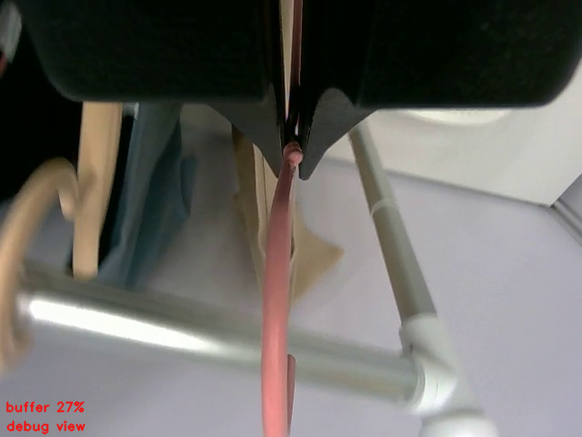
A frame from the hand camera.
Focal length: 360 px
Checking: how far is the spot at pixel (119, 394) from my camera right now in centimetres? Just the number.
30.3
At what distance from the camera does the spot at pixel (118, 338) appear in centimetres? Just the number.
10.6
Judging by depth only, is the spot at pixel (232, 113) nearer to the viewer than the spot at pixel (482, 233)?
Yes.
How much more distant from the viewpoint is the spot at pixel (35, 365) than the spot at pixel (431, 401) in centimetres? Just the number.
16.0
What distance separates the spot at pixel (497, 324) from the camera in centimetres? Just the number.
47.9
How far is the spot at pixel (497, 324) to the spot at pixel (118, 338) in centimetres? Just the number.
51.5
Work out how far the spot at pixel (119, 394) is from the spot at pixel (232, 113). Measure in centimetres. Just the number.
31.2
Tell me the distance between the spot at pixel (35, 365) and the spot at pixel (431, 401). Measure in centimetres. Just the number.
32.2
